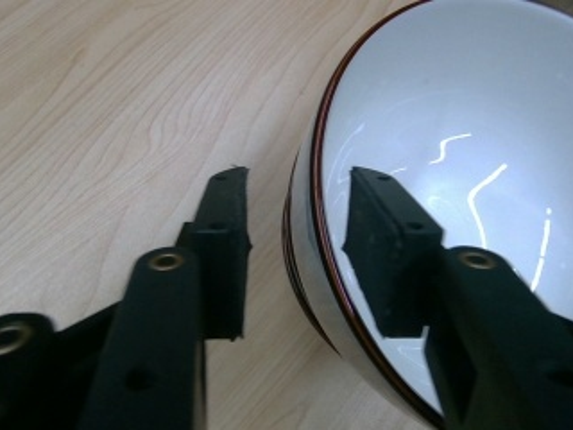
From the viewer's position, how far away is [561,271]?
0.172m

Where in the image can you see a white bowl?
(504, 162)

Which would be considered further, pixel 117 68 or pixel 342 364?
pixel 117 68

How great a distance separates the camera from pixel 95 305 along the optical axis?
191 mm

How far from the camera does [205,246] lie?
0.080 metres

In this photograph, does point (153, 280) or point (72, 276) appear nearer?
point (153, 280)

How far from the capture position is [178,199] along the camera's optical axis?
211 millimetres

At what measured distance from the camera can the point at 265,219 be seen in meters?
0.211

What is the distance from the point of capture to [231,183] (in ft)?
0.335

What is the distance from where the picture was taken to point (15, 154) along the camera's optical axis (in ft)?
0.697

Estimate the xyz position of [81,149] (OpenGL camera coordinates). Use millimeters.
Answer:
(-116, 37, -216)

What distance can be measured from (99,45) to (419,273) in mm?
243

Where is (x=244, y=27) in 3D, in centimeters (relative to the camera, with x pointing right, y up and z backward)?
(-2.7, 12.1, -25.0)

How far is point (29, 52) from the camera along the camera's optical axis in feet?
0.766

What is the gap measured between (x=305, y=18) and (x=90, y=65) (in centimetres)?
13.9

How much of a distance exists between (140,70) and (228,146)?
2.95 inches

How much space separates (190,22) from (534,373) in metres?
0.262

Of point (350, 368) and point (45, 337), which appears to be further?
point (350, 368)
